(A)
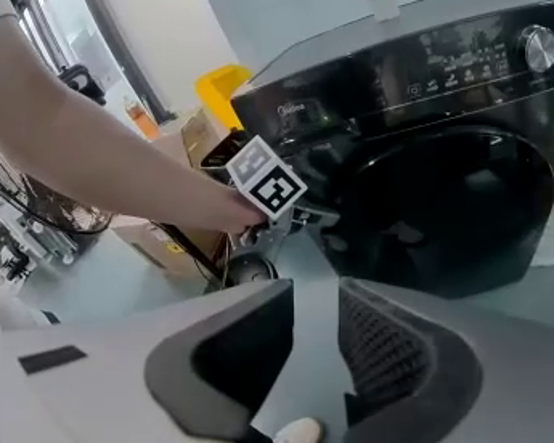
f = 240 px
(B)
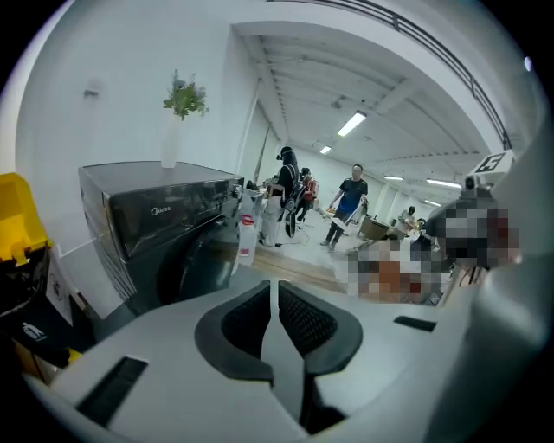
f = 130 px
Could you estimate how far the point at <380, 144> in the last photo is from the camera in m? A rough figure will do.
2.52 meters

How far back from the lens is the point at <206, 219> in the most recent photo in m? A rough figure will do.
0.37 meters

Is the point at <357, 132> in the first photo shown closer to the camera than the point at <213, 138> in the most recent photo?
Yes

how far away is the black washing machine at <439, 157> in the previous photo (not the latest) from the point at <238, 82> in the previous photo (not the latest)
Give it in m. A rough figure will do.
0.93 meters

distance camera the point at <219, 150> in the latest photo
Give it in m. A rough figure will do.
1.40 meters

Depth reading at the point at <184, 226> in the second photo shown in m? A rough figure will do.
0.28 meters

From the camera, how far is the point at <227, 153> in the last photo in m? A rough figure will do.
1.59 meters

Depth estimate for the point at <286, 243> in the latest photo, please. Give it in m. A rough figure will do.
2.38 meters

